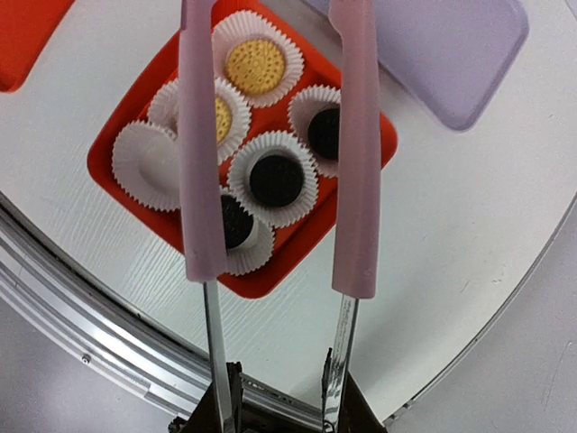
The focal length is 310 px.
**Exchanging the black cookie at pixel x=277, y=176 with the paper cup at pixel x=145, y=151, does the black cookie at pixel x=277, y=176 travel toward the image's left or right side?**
left

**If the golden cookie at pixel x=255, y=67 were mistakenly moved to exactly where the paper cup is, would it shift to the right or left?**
left

